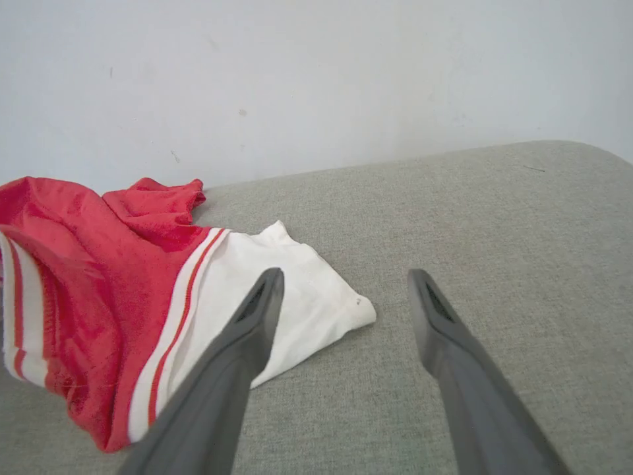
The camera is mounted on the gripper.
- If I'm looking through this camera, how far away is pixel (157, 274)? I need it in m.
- From where the picture was taken, pixel (157, 274) is about 0.243 metres away.
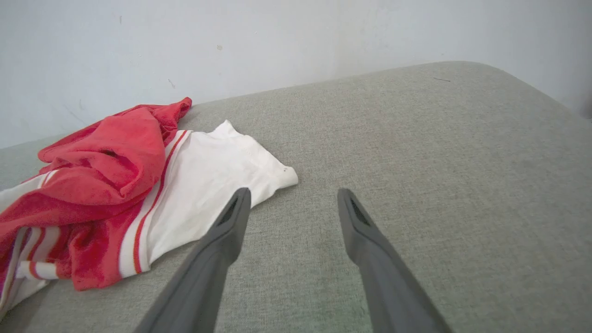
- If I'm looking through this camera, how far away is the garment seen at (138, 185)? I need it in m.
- From where the picture was taken, the garment seen at (138, 185) is about 0.176 metres away.
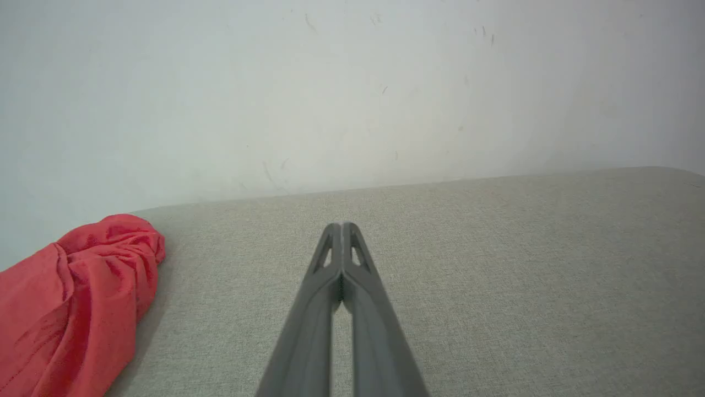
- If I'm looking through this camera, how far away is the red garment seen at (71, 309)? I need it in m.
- From where the picture was taken, the red garment seen at (71, 309) is about 0.199 metres away.
